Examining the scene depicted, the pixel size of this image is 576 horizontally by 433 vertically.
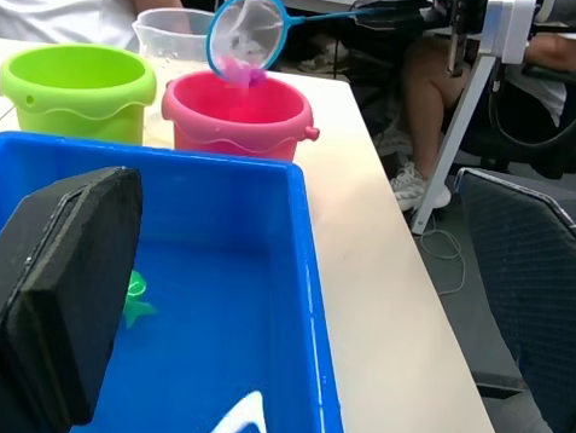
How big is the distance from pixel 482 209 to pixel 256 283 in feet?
0.77

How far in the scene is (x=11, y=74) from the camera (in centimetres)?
32.8

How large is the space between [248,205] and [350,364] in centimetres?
12.0

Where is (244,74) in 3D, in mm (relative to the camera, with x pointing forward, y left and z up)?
(386, 36, 117)

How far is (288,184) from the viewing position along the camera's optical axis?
0.29 meters

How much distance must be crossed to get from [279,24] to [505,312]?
1.086ft

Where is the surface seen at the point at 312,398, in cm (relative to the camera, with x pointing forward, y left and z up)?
(18.0, -0.9, -6.8)

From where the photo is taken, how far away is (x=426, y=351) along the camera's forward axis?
31.3cm

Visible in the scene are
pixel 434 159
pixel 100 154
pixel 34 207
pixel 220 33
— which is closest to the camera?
pixel 34 207

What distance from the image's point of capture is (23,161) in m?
0.29

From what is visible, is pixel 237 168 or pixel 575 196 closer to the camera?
pixel 575 196

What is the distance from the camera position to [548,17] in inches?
15.14

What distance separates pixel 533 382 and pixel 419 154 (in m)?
1.61

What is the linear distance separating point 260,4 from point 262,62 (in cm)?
4.4

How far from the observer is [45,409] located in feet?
0.20

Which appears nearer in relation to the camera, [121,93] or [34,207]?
[34,207]

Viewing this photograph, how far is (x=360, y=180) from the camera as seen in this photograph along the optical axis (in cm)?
47.4

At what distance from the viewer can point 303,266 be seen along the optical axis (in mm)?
233

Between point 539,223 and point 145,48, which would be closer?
point 539,223

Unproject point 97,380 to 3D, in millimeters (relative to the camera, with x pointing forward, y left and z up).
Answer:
(71, 29, -25)

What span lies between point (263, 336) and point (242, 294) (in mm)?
35

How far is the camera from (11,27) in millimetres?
825

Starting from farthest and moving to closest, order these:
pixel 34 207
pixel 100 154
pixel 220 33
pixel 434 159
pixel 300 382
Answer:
1. pixel 434 159
2. pixel 220 33
3. pixel 100 154
4. pixel 300 382
5. pixel 34 207
